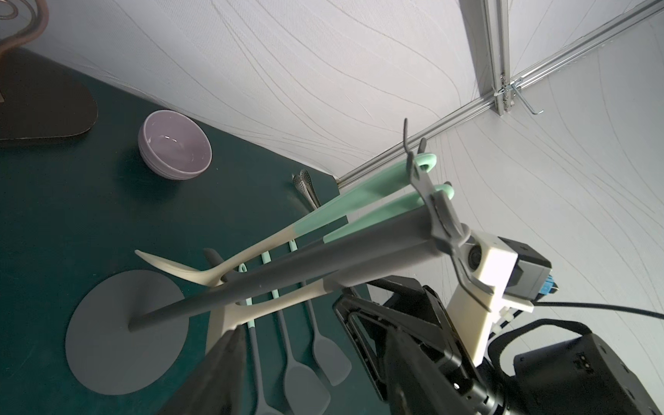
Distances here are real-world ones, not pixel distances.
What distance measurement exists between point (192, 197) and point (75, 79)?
0.232 m

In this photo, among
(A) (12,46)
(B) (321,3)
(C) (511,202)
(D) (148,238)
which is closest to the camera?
(A) (12,46)

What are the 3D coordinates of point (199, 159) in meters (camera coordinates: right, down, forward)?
(-0.242, -0.082, 0.451)

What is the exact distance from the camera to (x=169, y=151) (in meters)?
0.436

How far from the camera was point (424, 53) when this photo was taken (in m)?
0.581

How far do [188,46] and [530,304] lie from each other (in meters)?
0.531

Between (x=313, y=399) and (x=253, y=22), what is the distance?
63.5cm

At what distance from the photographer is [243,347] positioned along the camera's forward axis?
9.4 centimetres

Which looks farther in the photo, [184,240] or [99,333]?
[184,240]

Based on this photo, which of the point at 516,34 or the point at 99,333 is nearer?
the point at 99,333

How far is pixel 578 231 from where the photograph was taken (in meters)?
0.669

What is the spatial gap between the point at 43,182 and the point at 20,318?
5.93 inches

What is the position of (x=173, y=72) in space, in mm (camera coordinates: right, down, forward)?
(-282, -225, 434)

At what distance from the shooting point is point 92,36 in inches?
13.29

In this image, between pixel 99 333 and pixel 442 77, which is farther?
pixel 442 77

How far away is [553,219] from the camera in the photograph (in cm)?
69.6

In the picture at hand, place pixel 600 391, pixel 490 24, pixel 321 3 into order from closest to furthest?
pixel 600 391, pixel 321 3, pixel 490 24

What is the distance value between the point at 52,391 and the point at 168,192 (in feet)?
0.883

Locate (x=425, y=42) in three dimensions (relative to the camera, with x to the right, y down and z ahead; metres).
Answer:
(0.199, -0.331, 0.557)

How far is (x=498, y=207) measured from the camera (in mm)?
762

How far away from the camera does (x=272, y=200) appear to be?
2.129 feet

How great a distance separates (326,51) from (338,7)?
7.8 centimetres

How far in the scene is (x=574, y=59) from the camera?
2.325ft
